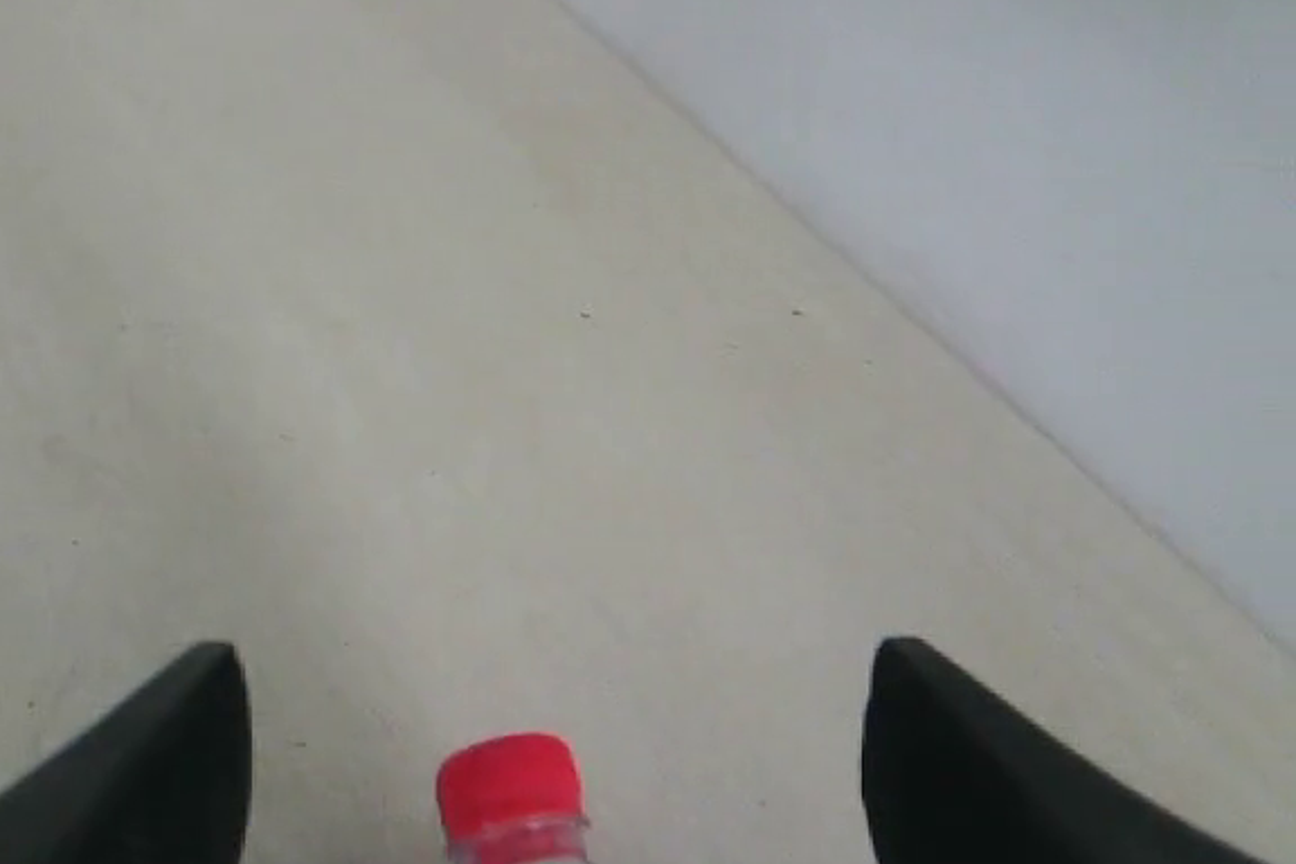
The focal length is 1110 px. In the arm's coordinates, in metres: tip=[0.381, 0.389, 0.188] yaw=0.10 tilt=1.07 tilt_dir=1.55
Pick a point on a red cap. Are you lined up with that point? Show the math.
Red cap: at (509, 793)
Where the gripper would land, going straight down: below the picture
Error right in the picture ≈ 0.017 m
Error up in the picture ≈ 0.041 m
Picture right, in the arm's axes = (cos(yaw), sin(yaw)) = (cos(0.10), sin(0.10)) = (0.995, 0.100)
Picture up, in the arm's axes = (-sin(yaw), cos(yaw)) = (-0.100, 0.995)
Move = error right · picture right + error up · picture up = 0.017 · (0.995, 0.100) + 0.041 · (-0.100, 0.995) = (0.013, 0.042) m
Goal = tip + move = (0.381, 0.389) + (0.013, 0.042) = (0.394, 0.431) m
Distance to move = √(0.013² + 0.042²) = 0.044 m
Lined up (within 0.02 m)? 0.044 ≥ 0.02, so no
